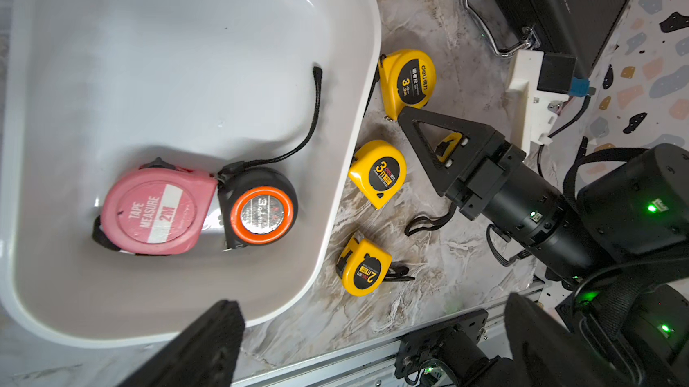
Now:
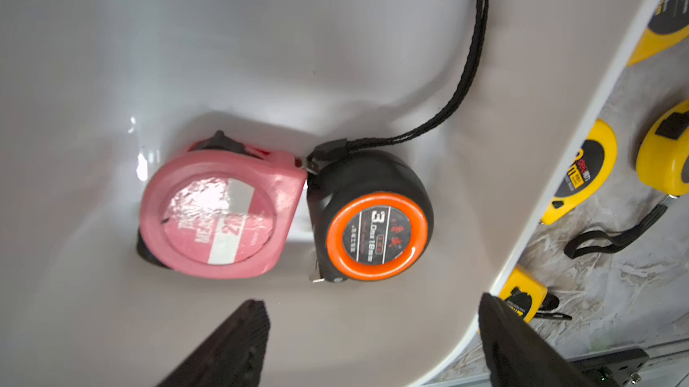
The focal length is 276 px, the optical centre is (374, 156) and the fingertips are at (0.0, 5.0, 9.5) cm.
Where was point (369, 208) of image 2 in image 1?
[256, 197]
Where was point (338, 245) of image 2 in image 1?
[238, 221]
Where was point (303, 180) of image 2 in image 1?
[215, 184]
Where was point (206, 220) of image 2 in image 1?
[148, 211]
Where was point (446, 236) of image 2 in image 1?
[310, 216]
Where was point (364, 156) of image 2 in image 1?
[255, 170]
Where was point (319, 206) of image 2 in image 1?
[225, 197]
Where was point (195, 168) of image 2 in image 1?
[142, 179]
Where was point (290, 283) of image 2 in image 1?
[206, 261]
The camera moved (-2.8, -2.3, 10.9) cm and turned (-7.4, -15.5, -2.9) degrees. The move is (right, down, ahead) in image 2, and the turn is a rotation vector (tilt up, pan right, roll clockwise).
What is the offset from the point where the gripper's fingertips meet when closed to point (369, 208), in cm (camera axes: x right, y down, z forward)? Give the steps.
Match in image 1: (256, 197)
Lens distortion: small
With the camera's turn undone = (256, 197) rotated by (7.4, 15.5, 2.9) degrees = (337, 156)
Disparity in y = 156 - 208 = -52 px
Pixels from centre = 156 - 156 = 0 px
Depth = (focal length × move down - pixels from centre × move ahead) / disparity = (276 × (-2.3) - 0 × 10.9) / (-52) = (-634.8 - 0) / (-52) = -634.8 / (-52) = 12.2 cm
Right of the camera = (x - centre x) × depth / focal length = (369 - 374) × 12.2 / 276 = -0.2 cm
Down from the camera = (y - centre y) × depth / focal length = (208 - 156) × 12.2 / 276 = 2.3 cm
From the fingertips = (right, down, depth) - fingertips = (-0.2, 2.3, 12.2) - (0.0, 5.0, 9.5) = (-0.2, -2.7, 2.7) cm
Between the fingers? no
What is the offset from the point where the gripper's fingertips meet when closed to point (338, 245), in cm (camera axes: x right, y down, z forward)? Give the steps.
Match in image 1: (238, 221)
Lens distortion: small
With the camera's turn undone = (238, 221) rotated by (7.4, 15.5, 2.9) degrees = (322, 176)
Disparity in y = 176 - 245 = -69 px
Pixels from centre = 176 - 156 = 20 px
Depth = (focal length × move down - pixels from centre × move ahead) / disparity = (276 × (-2.3) - 20 × 10.9) / (-69) = (-634.8 - 218) / (-69) = -852.8 / (-69) = 12.4 cm
Right of the camera ≈ -1.6 cm
Down from the camera ≈ 3.8 cm
From the fingertips = (right, down, depth) - fingertips = (-1.6, 3.8, 12.4) - (0.0, 5.0, 9.5) = (-1.6, -1.2, 2.9) cm
Between the fingers? no
